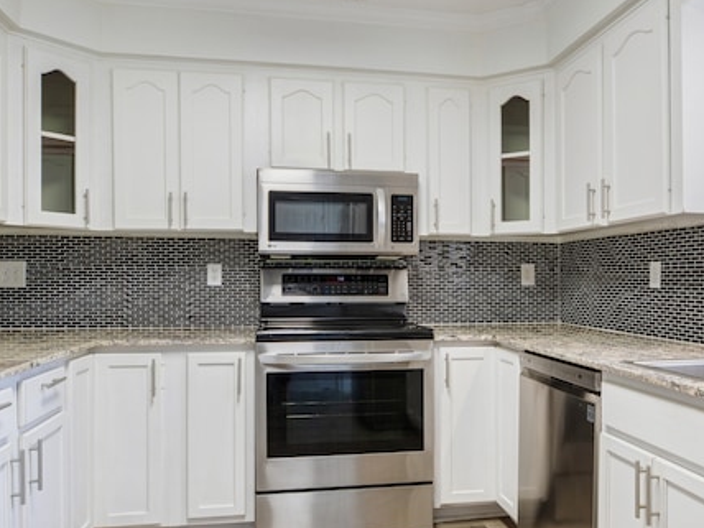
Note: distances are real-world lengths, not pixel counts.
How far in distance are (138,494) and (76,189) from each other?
1.39 m

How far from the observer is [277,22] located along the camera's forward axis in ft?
9.35

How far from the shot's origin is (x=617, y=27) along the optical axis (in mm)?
2210

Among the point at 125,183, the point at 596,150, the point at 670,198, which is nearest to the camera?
the point at 670,198

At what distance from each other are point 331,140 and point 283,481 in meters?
1.61

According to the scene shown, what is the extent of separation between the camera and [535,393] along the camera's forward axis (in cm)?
228

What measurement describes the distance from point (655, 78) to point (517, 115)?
0.97 m

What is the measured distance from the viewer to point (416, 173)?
2931 millimetres

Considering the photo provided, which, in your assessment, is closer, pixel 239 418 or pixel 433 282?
pixel 239 418

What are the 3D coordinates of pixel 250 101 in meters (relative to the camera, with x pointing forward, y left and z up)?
(2.88, 0.49, 0.80)

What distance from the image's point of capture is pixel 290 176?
2775 mm

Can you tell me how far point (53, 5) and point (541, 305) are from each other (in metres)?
2.85

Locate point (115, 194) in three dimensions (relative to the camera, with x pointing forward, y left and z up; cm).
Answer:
(281, 111, 33)

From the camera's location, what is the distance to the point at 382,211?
2816 millimetres

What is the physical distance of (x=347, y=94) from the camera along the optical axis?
9.59ft

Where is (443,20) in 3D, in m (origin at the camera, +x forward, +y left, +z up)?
(2.91, -0.47, 1.25)

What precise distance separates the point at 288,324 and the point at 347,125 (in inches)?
41.4

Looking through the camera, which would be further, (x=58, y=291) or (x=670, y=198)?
(x=58, y=291)

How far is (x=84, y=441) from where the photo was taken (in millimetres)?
2489

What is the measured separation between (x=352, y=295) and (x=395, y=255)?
13.2 inches

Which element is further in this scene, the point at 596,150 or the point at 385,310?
the point at 385,310

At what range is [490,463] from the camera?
2.70 meters

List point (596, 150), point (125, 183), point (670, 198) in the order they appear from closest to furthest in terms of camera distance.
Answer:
point (670, 198) < point (596, 150) < point (125, 183)
